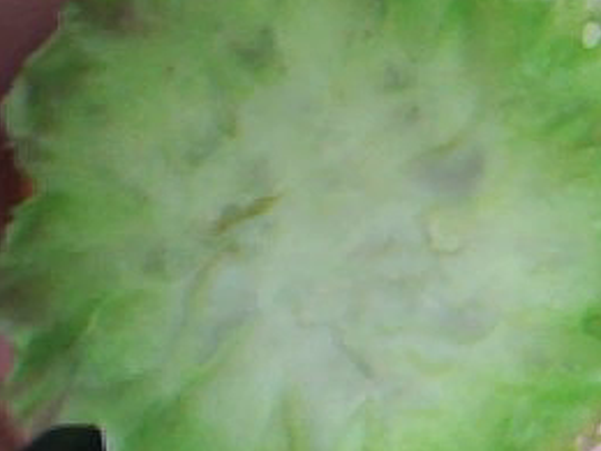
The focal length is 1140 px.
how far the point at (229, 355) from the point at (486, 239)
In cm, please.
4.7
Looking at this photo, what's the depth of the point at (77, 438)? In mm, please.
115
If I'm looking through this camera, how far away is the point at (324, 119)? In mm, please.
175
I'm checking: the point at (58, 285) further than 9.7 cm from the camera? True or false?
true
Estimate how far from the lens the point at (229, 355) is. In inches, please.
7.0
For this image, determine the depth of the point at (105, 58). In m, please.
0.165
